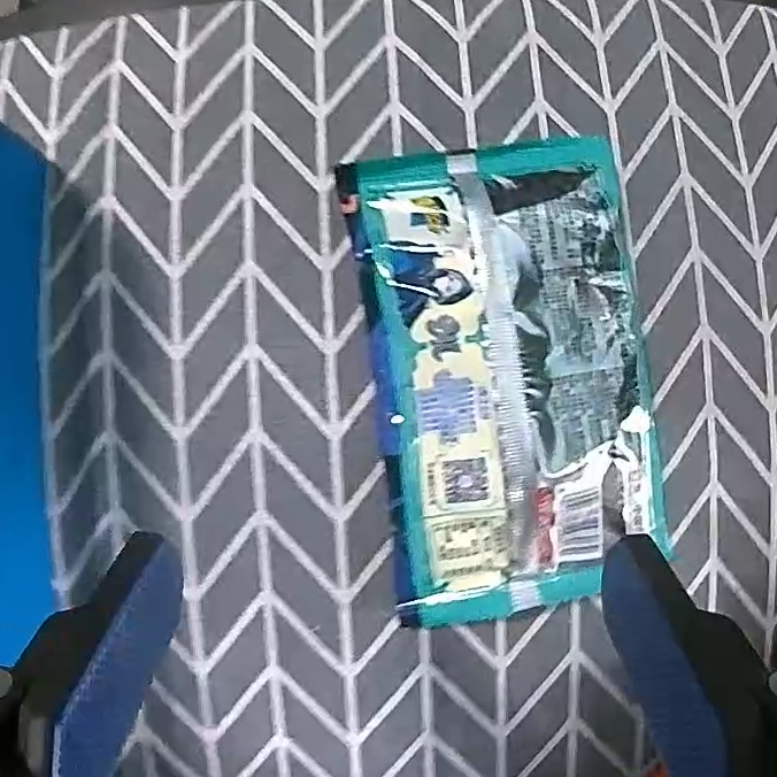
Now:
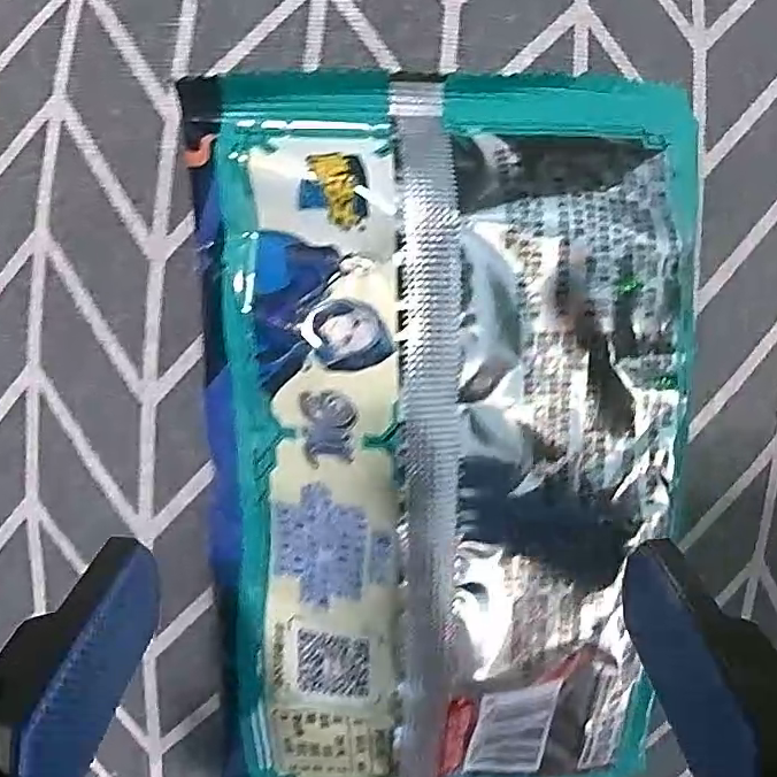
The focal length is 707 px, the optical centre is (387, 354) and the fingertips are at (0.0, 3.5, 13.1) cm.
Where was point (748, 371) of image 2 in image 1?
[673, 289]
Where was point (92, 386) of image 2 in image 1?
[292, 350]
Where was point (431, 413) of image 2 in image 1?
[498, 319]
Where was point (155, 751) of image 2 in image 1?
[345, 600]
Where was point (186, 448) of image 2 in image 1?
[356, 377]
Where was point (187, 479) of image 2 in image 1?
[359, 396]
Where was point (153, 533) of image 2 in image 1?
[340, 434]
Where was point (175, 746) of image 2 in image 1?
[362, 590]
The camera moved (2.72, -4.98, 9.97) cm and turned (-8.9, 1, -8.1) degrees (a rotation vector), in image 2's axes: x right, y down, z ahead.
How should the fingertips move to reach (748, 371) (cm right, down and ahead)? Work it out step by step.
Same point in image 1: (673, 289)
Lens distortion: significant, but it mostly cancels in the depth
Corrected for the turn = (673, 289) rotated by (8.9, -1, 8.1) degrees = (679, 218)
Shift in y = 218 − 371 = -153 px
Pixels from centre = 218 − 354 = -136 px
Depth = (focal length × move down − pixels from centre × move ahead) / shift = (707 × (-4.98) − (-136) × 9.97) / (-153) = (-3520.86 − (-1355.92)) / (-153) = -2164.94 / (-153) = 14.1 cm
Right of the camera ≈ 8.0 cm
Down from the camera ≈ 0.4 cm
From the fingertips = (right, down, depth) − fingertips = (8.0, 0.4, 14.1) − (0.0, 3.5, 13.1) = (8.0, -3.1, 1.0) cm
Between the fingers? no
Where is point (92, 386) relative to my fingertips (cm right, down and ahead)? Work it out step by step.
Same point in image 1: (292, 350)
Lens distortion: too large to triangulate
Depth by eye ≈ 13.6 cm
Right of the camera ≈ -6.0 cm
Down from the camera ≈ 0.7 cm
From the fingertips = (right, down, depth) − fingertips = (-6.0, 0.7, 13.6) − (0.0, 3.5, 13.1) = (-6.0, -2.8, 0.5) cm
Between the fingers? no
